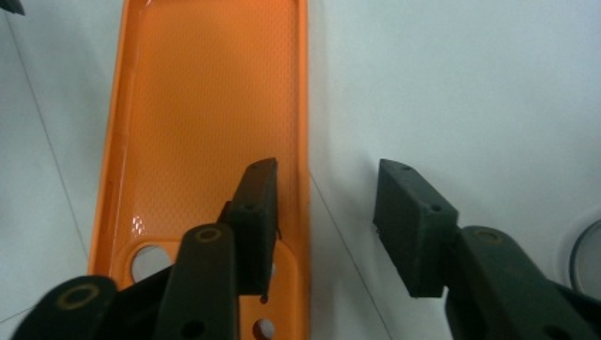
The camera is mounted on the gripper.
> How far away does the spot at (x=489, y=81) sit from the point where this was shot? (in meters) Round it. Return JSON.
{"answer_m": 0.11}
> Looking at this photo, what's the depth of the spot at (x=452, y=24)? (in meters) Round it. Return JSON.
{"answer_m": 0.12}
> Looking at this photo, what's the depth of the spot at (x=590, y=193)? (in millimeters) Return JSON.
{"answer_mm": 105}
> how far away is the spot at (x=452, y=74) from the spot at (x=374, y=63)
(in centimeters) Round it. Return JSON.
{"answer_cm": 3}
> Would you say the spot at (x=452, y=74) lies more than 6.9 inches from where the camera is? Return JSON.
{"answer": false}
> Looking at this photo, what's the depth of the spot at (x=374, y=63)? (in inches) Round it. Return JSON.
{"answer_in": 5}
